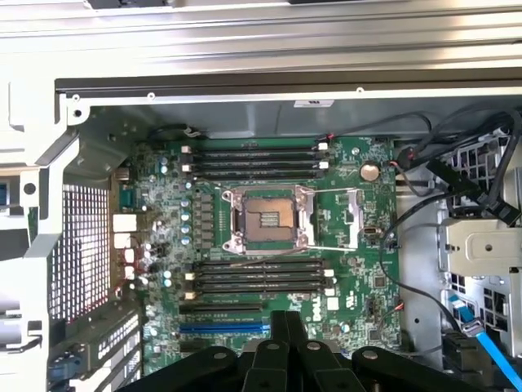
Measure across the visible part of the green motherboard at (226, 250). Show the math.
Physical span ≈ 26.6 cm
Opposite edges: (139, 258), (378, 237)
Span in pixels = √((378 - 139)² + (258 - 237)²) = 240 px
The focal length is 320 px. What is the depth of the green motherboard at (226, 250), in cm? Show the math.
Depth = focal length × physical span / span in pixels = 320 × 26.6 / 240 = 35.5 cm
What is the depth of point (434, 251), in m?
0.368
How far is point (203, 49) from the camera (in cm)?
38.0
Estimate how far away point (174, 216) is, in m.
0.359
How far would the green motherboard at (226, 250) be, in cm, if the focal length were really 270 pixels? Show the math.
Depth = focal length × physical span / span in pixels = 270 × 26.6 / 240 = 29.9 cm
